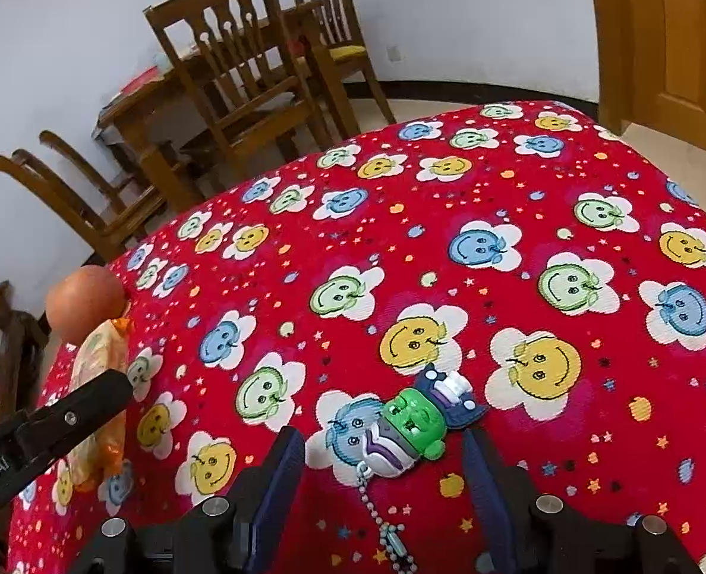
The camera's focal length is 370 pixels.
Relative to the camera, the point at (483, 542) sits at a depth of 8.7 centimeters.
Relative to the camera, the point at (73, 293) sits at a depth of 24.0 centimeters.
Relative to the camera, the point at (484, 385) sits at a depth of 12.3 centimeters.
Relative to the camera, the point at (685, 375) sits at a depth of 9.2 centimeters.
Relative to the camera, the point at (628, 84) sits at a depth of 104.3 centimeters.
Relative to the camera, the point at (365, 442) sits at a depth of 11.1 centimeters.
